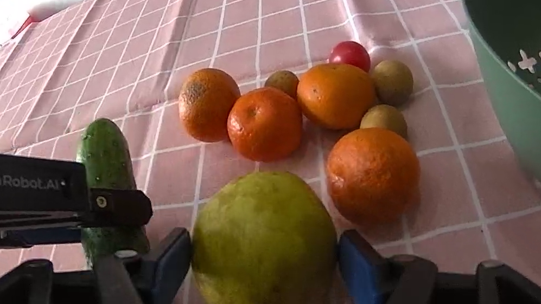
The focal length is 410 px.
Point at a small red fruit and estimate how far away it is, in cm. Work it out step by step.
Pixel: (351, 53)
Opposite edges: (332, 49), (370, 59)
Apparent size = sqrt((370 - 332)**2 + (59 - 49)**2) = 39 px
Real size ~ 2.4 cm
Depth = focal length * real size / apparent size = 410 * 2.4 / 39 = 25.2 cm
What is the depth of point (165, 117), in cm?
30.3
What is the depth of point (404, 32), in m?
0.28
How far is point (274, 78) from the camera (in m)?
0.25
